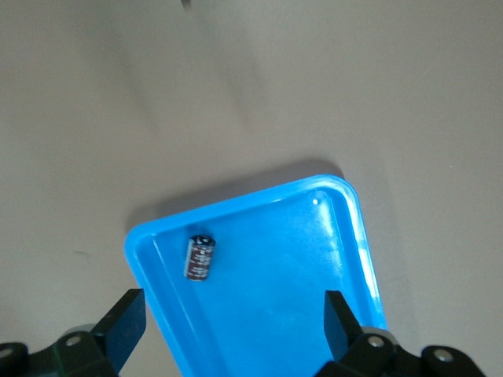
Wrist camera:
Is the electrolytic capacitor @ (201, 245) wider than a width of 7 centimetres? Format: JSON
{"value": false}

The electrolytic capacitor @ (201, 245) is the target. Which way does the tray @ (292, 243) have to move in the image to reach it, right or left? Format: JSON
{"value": "left"}

